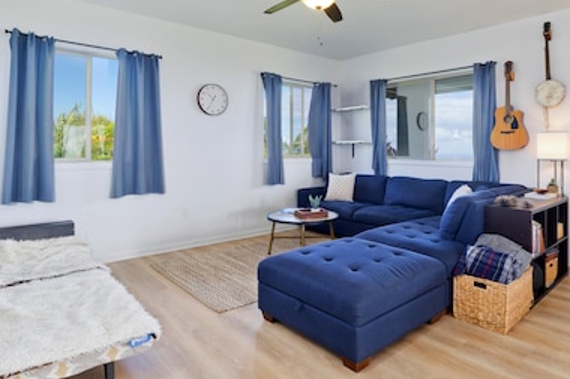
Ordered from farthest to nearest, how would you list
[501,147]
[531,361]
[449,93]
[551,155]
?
[449,93] → [501,147] → [551,155] → [531,361]

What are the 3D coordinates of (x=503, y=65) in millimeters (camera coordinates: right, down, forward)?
(2581, -1467, 4162)

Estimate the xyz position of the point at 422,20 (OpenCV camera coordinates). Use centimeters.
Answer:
(160, -197, 416)

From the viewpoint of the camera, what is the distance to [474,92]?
14.4 ft

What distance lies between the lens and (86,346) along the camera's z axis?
2154 millimetres

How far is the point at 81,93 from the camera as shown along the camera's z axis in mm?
4382

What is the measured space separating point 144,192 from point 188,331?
2.19 metres

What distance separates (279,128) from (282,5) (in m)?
2.65

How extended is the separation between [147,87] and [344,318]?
3.48m

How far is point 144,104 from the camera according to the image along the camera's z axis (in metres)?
4.53

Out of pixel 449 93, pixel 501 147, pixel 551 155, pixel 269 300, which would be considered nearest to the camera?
pixel 269 300

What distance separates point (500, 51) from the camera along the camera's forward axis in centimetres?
417

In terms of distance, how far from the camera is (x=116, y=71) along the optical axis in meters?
4.49

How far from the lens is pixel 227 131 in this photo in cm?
523

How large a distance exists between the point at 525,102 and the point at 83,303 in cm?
448

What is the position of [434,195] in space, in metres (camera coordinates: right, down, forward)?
(1.86, 0.06, 4.64)

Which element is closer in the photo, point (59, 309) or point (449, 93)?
point (59, 309)

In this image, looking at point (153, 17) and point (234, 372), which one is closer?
point (234, 372)

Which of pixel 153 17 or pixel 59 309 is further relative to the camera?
pixel 153 17

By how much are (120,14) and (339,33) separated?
254 centimetres

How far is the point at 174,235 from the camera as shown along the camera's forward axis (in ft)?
16.2

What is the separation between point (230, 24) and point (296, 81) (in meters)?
1.48

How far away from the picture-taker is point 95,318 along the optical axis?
241 centimetres
